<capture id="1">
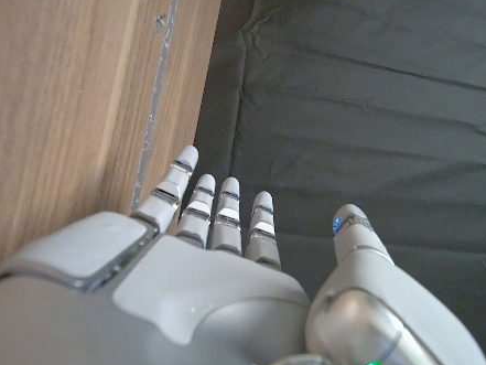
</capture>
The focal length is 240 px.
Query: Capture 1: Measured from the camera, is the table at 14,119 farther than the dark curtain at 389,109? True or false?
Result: False
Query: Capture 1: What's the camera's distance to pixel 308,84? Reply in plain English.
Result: Around 54.9 cm.
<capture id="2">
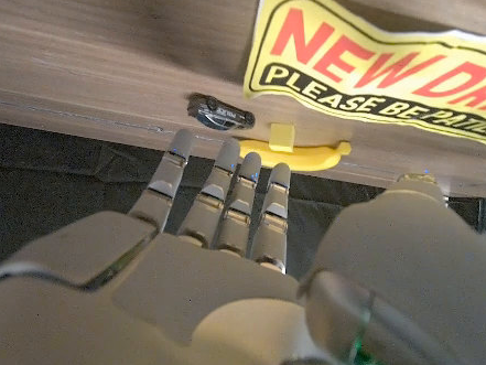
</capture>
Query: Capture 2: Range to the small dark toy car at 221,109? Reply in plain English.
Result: The small dark toy car at 221,109 sits about 24.7 cm away.
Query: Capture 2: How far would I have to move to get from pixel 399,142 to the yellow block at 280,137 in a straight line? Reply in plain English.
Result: ~14.7 cm
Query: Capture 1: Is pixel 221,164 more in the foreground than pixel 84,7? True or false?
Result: False
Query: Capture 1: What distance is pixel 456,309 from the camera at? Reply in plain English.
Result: About 57.4 cm from the camera.
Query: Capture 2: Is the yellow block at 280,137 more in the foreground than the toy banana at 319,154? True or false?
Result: True
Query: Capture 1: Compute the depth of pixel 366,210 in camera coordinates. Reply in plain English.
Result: Depth: 55.8 cm.
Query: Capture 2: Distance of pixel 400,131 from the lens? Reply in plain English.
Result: Looks like 26.2 cm.
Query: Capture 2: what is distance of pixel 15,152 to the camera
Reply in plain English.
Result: Depth: 66.1 cm.
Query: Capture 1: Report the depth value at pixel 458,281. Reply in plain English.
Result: 57.5 cm, roughly.
